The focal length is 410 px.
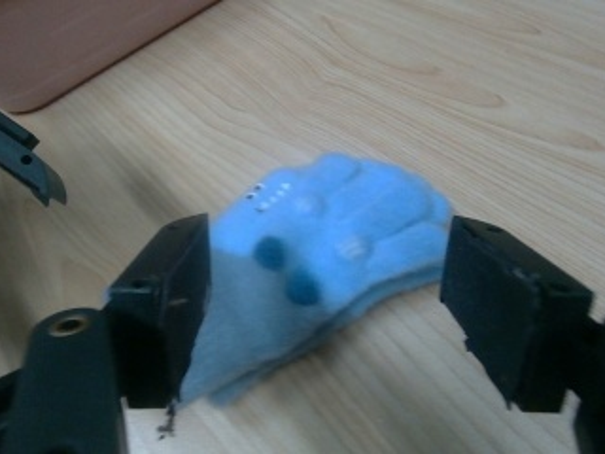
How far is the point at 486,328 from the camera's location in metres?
0.085

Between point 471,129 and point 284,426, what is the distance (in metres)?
0.167

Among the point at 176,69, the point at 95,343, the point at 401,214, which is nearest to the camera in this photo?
the point at 95,343

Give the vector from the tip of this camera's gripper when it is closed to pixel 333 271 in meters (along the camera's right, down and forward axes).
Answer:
(0.008, 0.011, 0.053)

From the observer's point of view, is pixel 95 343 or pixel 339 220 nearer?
pixel 95 343

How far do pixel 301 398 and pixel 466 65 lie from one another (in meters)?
0.203

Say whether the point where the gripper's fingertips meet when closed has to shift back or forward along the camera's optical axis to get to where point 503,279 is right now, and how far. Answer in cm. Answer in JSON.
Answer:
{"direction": "back", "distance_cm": 3.4}

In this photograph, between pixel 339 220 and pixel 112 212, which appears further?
pixel 112 212

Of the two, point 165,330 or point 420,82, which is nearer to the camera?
point 165,330

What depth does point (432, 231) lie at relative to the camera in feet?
0.567

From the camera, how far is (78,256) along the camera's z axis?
20.7cm

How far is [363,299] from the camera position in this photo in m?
0.163

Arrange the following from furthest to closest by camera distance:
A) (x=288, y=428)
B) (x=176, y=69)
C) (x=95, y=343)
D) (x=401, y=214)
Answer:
(x=176, y=69) > (x=401, y=214) > (x=288, y=428) > (x=95, y=343)

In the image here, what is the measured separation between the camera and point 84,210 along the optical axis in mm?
222

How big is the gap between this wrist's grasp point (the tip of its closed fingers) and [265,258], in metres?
0.062

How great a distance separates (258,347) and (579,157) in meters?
0.171

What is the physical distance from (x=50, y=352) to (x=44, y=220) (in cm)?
19.5

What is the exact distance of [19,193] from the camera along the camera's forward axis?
0.237 meters

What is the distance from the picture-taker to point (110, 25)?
0.272 meters

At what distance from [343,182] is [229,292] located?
0.237ft

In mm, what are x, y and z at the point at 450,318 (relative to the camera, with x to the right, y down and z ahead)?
(59, 36, 165)

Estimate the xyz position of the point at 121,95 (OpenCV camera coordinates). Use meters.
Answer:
(-0.122, -0.089, 0.273)

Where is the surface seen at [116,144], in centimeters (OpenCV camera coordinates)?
(-11.4, -5.0, 24.7)

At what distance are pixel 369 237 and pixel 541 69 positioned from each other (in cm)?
15.0

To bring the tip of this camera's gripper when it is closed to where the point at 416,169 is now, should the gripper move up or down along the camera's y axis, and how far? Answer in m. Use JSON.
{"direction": "up", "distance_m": 0.035}

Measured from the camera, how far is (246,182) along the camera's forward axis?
0.217 meters

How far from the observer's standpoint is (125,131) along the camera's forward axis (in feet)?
0.830
